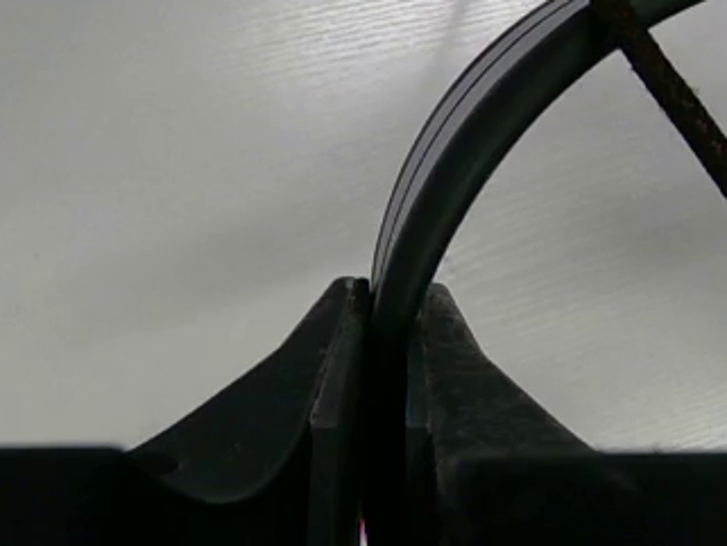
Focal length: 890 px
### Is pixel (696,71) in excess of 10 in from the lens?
yes

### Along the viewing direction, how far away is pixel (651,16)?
4.6 in

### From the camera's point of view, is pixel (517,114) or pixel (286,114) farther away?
pixel (286,114)

